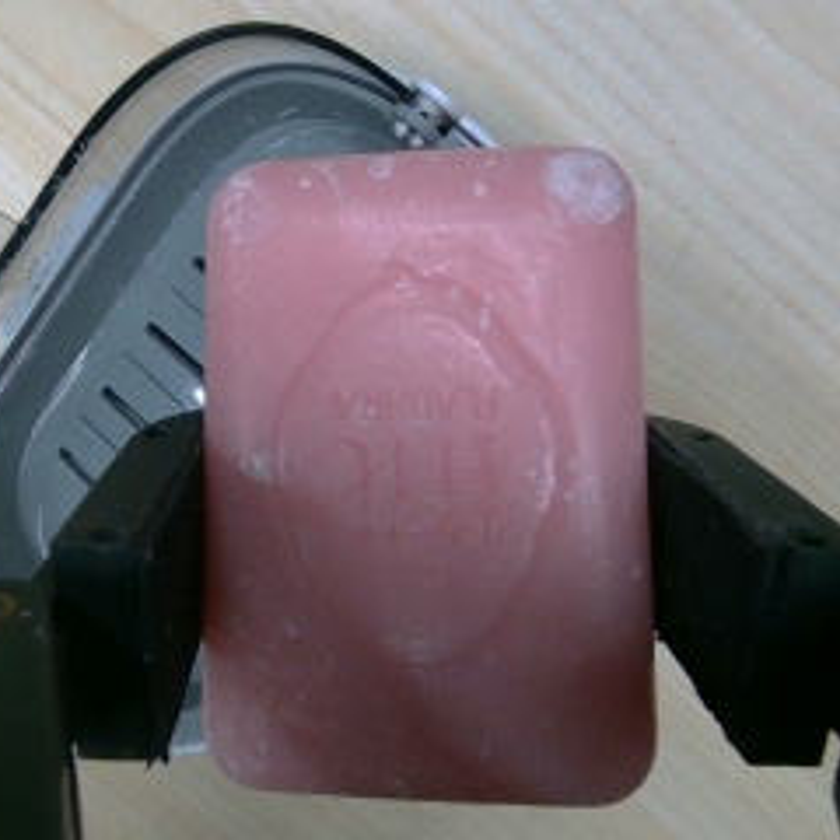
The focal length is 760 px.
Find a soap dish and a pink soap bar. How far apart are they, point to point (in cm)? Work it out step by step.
Soap dish: pixel (61, 292), depth ≈ 14.6 cm
Pink soap bar: pixel (428, 617), depth ≈ 8.3 cm
Gap across the image ≈ 7.9 cm
Depth gap = 14.6 - 8.3 = 6.3 cm
Distance = √(gap across the image² + depth gap²) = √(7.9² + 6.3²) = 10.1 cm
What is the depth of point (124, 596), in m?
0.07
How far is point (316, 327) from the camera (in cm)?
8.3
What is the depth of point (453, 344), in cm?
8.1
